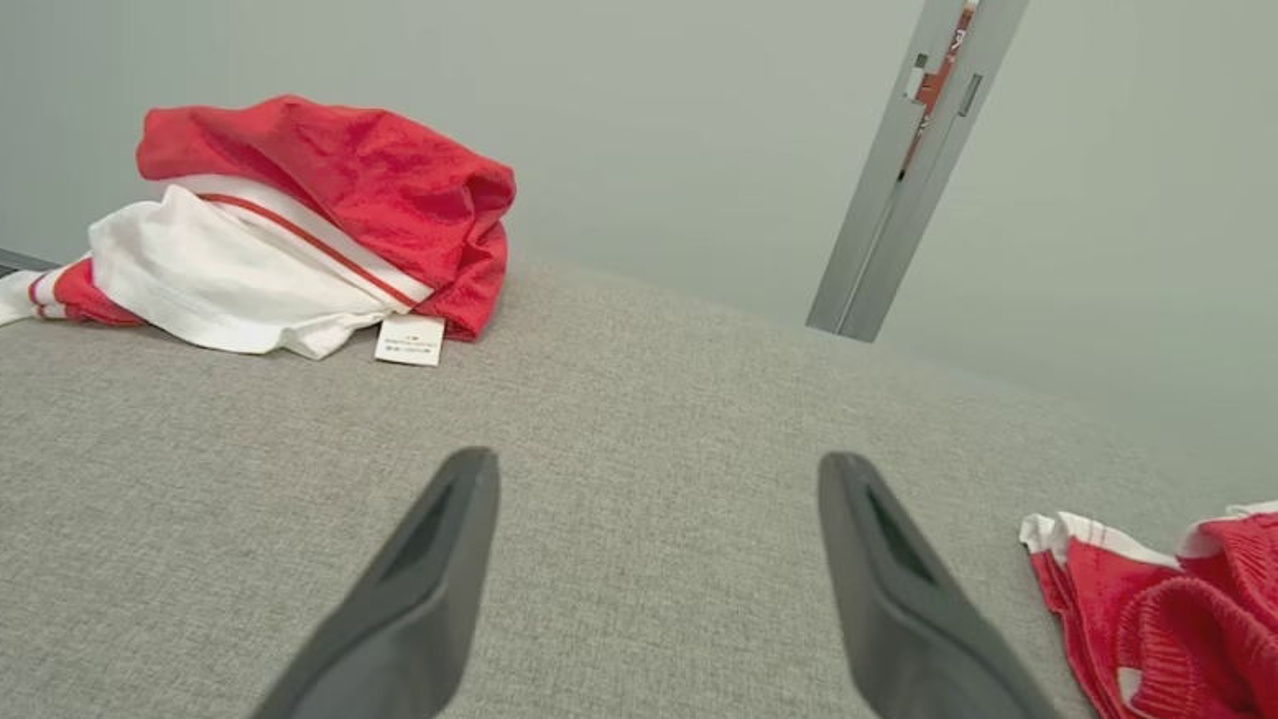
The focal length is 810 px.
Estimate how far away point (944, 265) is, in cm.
75.7
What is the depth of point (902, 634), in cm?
7.8
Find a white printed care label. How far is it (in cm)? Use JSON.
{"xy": [410, 338], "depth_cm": 34.4}
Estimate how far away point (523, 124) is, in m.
0.737
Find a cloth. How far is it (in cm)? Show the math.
Pixel: (323, 222)
Endpoints: (218, 347), (231, 111)
Size in the image = √((231 − 218)² + (347 − 111)²) = 236 px
True size ≈ 9.8 cm
Depth = focal length × true size ÷ size in the image = 810 × 9.8 ÷ 236 = 33.6 cm
